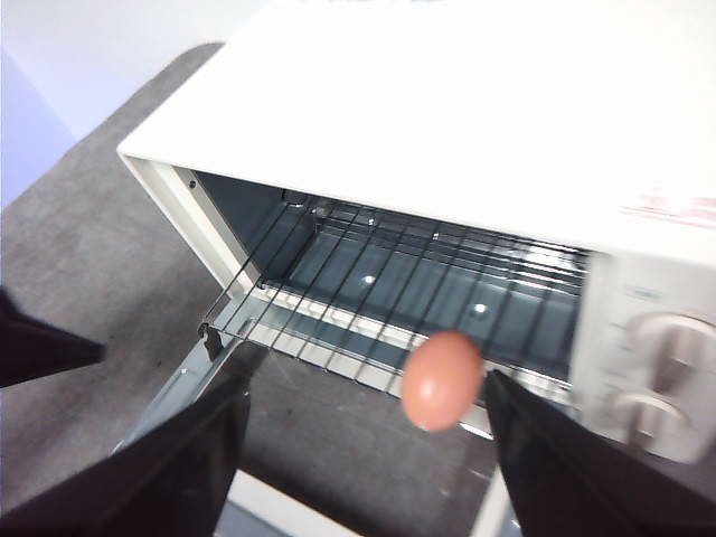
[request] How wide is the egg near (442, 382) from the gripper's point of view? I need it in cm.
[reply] 6.3 cm
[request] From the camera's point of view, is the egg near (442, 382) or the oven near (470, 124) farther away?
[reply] the egg
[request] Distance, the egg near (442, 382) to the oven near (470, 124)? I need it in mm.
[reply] 144 mm
